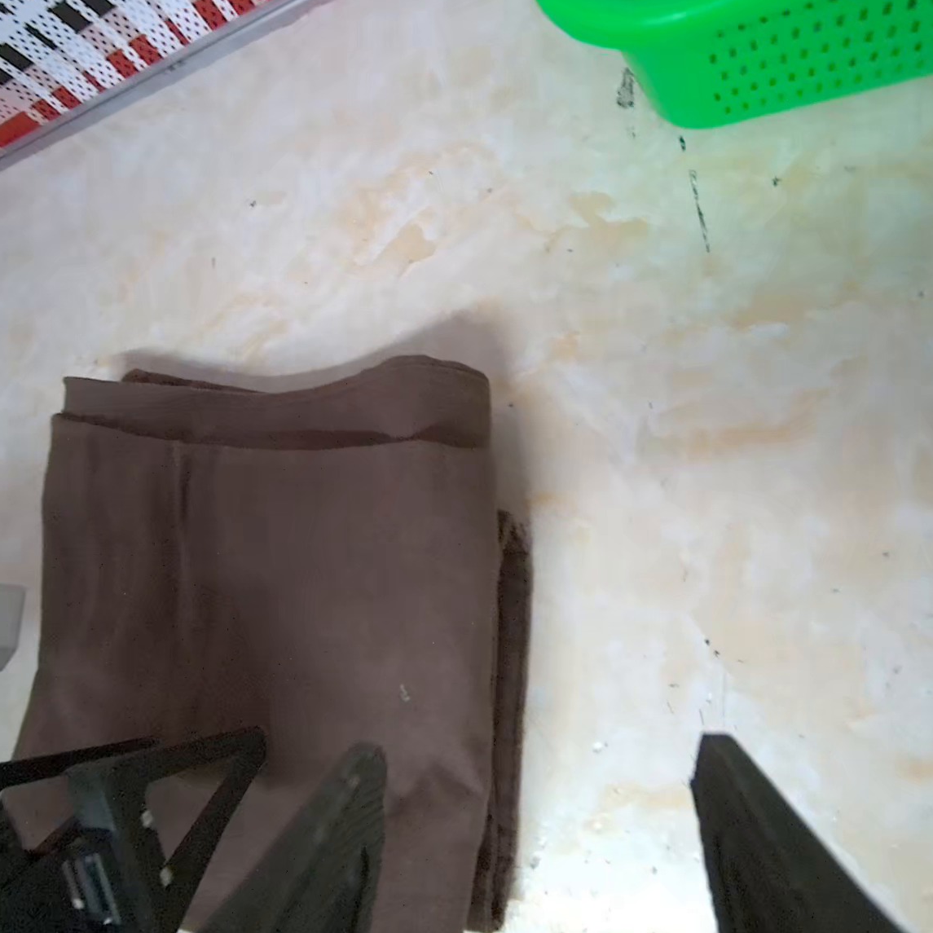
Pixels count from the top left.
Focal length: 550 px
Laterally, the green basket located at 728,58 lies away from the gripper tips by 3 inches right.
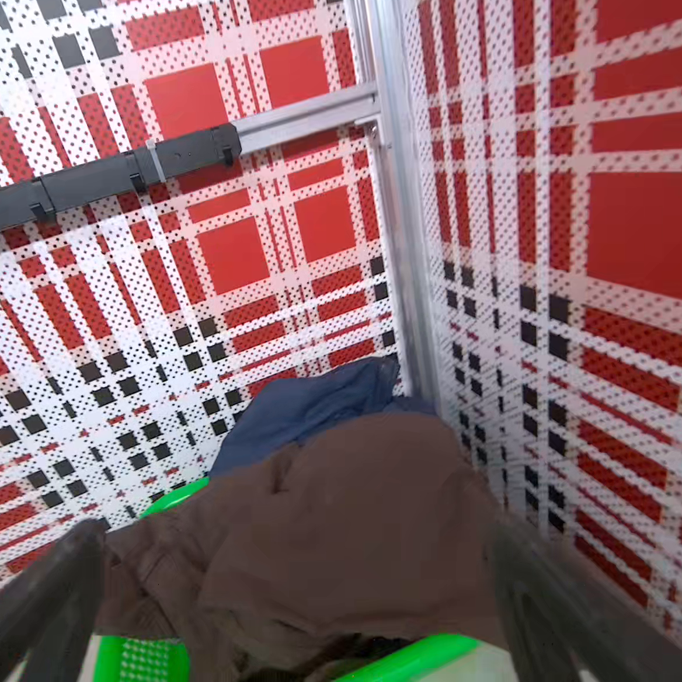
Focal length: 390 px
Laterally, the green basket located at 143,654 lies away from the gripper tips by 6 inches left.
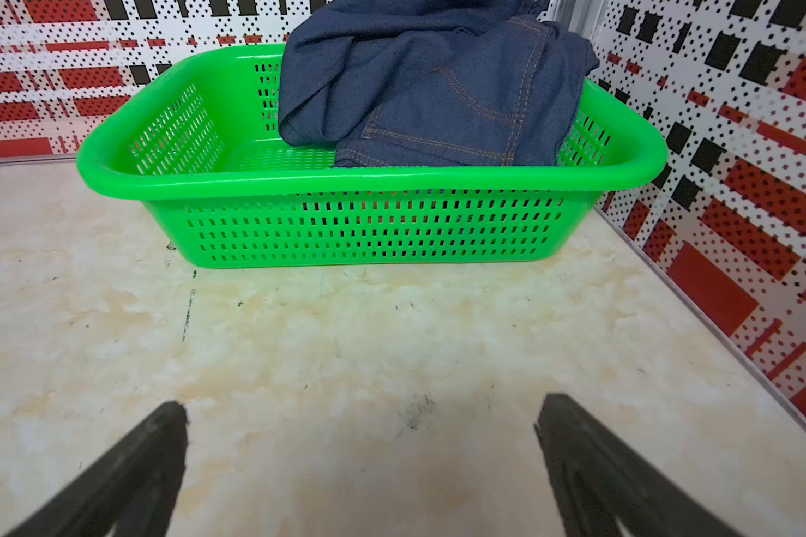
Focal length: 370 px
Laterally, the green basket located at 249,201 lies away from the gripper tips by 3 inches left.
